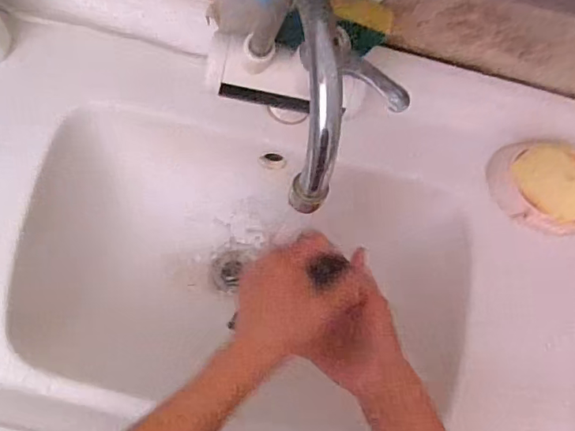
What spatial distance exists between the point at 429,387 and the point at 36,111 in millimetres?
526

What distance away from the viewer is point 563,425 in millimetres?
558

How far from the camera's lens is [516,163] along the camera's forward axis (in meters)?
0.561

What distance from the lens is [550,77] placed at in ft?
1.831

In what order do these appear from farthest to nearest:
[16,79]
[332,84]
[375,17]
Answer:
[16,79]
[375,17]
[332,84]

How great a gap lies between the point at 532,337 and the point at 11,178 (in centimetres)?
59.9

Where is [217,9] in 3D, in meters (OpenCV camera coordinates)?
(-0.069, -0.196, 0.472)

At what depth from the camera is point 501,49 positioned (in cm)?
53.4

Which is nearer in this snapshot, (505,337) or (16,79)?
(16,79)

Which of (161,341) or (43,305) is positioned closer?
(43,305)

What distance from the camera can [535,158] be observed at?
22.05 inches

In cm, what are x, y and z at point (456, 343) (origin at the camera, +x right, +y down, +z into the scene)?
(17.9, 14.1, 56.4)

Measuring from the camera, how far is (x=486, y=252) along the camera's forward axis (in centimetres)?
58.8

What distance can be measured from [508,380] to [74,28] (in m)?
0.600

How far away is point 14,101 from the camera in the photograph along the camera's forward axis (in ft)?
1.654

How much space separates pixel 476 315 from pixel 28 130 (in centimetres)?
53.5

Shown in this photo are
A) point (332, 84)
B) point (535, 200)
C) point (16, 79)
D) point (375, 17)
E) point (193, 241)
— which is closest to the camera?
point (332, 84)

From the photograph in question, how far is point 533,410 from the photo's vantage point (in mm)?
560

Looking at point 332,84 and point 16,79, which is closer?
point 332,84

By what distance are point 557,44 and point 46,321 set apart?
0.581 metres

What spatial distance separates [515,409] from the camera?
0.559 meters

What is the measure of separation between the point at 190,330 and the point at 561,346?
41.9cm

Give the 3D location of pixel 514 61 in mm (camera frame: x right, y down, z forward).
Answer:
(226, -156, 545)
